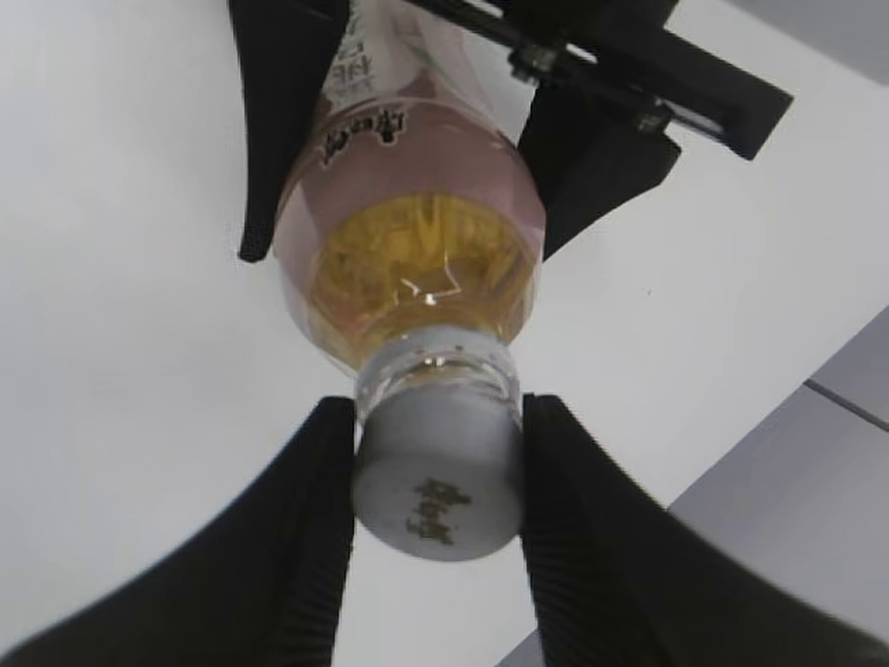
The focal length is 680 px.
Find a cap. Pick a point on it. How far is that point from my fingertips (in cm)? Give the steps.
Where the fingertips would meet: at (441, 451), depth ≈ 12.1 cm
Cap: at (436, 487), depth ≈ 10.6 cm
Ahead = object depth − fingertip depth = 10.6 − 12.1 = -1.5 cm
Right of the fingertips ≈ -0.1 cm
Down from the fingertips ≈ 0.2 cm
Distance = √(ahead² + right² + down²) = √((-1.5)² + (-0.1)² + 0.2²) = 1.5 cm
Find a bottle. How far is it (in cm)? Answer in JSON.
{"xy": [409, 243], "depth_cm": 13.1}
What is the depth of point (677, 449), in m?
0.48
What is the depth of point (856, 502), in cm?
59.7
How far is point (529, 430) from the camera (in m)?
0.11
